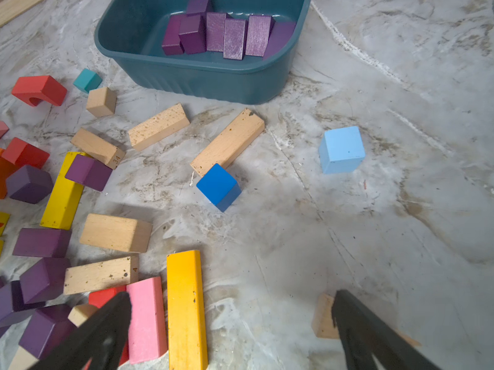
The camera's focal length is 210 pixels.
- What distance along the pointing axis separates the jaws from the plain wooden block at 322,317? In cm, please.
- 3.1 centimeters
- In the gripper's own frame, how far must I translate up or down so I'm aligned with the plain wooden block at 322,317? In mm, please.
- down by 58 millimeters
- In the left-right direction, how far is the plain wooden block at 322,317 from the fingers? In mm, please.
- right by 63 millimeters
